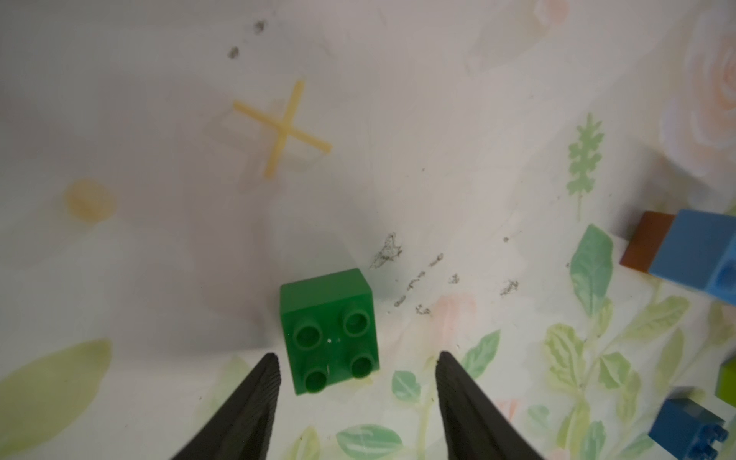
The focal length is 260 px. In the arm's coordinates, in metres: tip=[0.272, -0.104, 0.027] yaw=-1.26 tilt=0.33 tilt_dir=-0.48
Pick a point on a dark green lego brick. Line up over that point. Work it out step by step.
Dark green lego brick: at (328, 330)
Where the gripper would land: (360, 368)
Error right in the image ≈ -0.011 m
Error up in the image ≈ 0.017 m
Image right, in the arm's axes = (cos(yaw), sin(yaw)) = (cos(-1.26), sin(-1.26)) = (0.306, -0.952)
Image up, in the arm's axes = (-sin(yaw), cos(yaw)) = (0.952, 0.306)
Move = error right × image right + error up × image up = -0.011 × (0.306, -0.952) + 0.017 × (0.952, 0.306) = (0.013, 0.016) m
New position = tip + move = (0.272, -0.104) + (0.013, 0.016) = (0.285, -0.088) m
Distance to move = √(0.013² + 0.016²) = 0.021 m
Lined up to begin with (within 0.02 m)? 0.021 ≥ 0.02, so no
